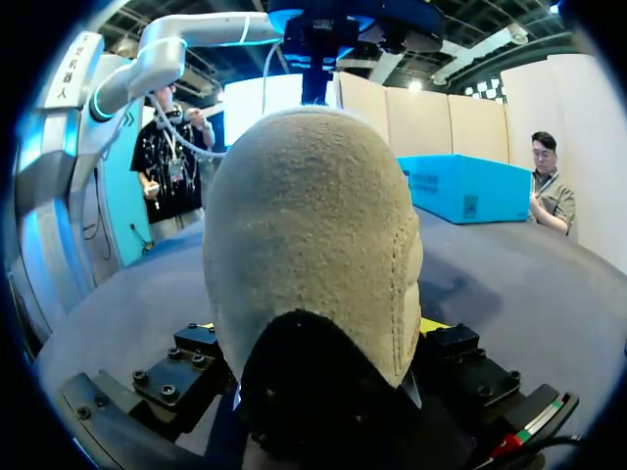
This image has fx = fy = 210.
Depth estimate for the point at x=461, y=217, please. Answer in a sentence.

The distance between the lens and the point at x=461, y=217 is 35.4 centimetres.

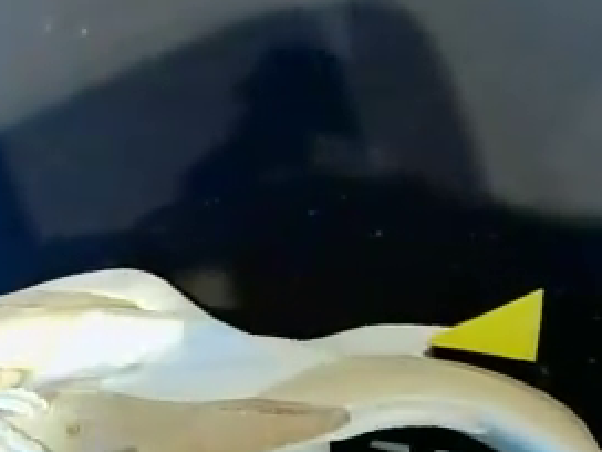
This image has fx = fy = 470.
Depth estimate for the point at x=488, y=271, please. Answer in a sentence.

The distance between the lens and the point at x=488, y=271 is 16.6 centimetres.

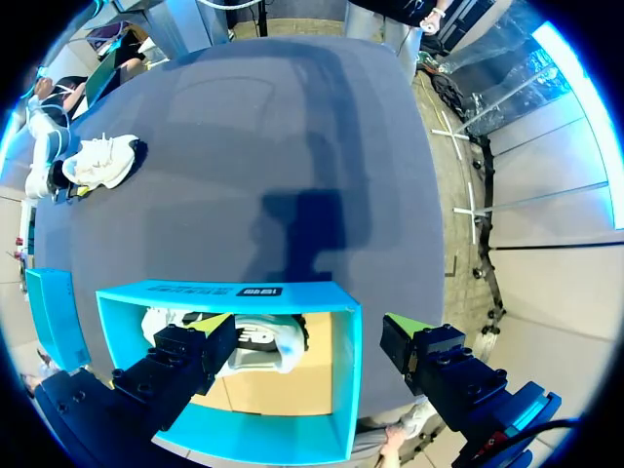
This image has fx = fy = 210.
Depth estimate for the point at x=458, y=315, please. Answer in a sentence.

The distance between the lens and the point at x=458, y=315 is 116.6 centimetres.

